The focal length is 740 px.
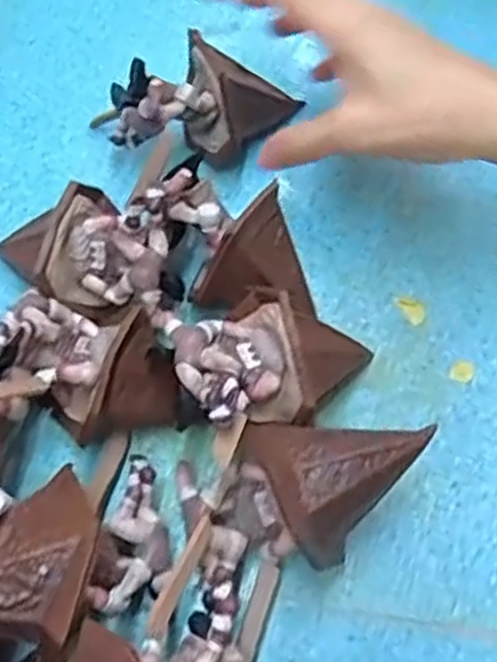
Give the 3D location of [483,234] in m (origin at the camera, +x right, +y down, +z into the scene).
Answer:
(0.123, -0.051, 0.387)

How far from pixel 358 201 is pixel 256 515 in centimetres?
17.7

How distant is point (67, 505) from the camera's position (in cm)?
28.7

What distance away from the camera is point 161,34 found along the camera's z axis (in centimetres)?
43.3

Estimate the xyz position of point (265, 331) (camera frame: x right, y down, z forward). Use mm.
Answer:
(7, -1, 324)

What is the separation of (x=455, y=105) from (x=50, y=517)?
0.228m

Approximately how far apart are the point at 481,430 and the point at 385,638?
0.101 meters

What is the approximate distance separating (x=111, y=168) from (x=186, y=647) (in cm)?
24.5

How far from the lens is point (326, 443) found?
0.298 m

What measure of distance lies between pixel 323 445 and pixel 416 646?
0.095m

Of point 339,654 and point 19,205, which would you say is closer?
point 339,654

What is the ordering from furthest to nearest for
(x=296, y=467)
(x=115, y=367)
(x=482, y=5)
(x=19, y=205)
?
(x=482, y=5) → (x=19, y=205) → (x=115, y=367) → (x=296, y=467)

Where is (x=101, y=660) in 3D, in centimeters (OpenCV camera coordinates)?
(-4.8, 10.6, 24.7)

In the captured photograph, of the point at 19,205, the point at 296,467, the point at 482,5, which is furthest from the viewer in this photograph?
the point at 482,5

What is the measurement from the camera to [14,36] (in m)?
0.439

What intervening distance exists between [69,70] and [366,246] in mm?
207

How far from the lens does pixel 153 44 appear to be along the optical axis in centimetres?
43.0

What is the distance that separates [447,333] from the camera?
36.8cm

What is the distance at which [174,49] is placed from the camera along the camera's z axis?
1.402 ft

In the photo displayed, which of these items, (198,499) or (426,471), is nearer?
(198,499)

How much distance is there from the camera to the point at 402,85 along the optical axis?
1.000 ft

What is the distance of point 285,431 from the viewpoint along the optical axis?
0.304 meters
